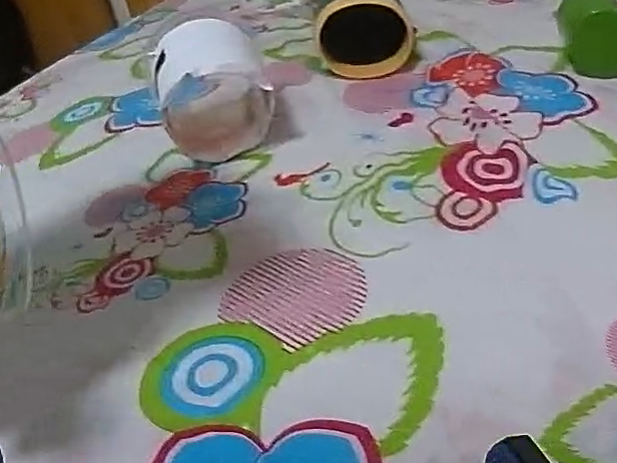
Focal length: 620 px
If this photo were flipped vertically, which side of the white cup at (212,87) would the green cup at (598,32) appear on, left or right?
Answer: Right.
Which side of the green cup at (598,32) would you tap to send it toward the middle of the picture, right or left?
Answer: Right.
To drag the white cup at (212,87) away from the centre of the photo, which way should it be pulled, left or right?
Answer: Left.
